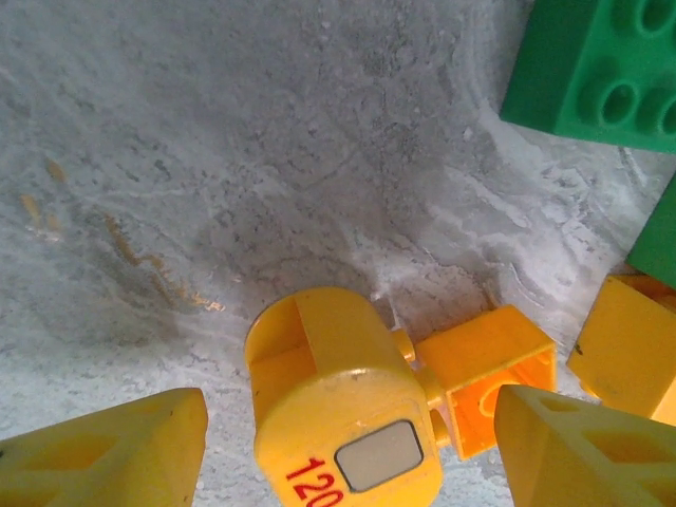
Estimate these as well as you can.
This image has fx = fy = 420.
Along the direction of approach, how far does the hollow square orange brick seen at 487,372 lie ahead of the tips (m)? Estimated 0.013 meters.
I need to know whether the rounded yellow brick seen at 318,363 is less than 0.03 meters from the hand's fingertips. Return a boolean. True
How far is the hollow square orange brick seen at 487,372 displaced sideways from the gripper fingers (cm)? Approximately 3.5 centimeters to the right.
